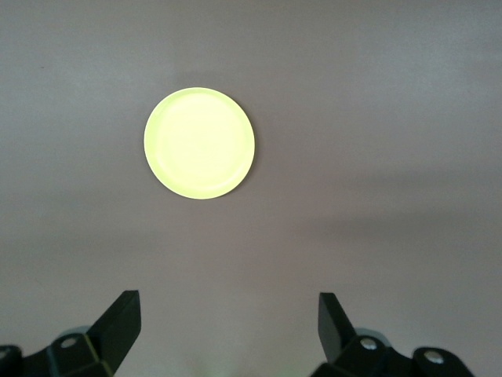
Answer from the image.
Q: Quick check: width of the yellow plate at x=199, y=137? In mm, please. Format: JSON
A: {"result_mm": 184}
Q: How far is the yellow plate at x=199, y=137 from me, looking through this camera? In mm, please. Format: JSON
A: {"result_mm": 513}
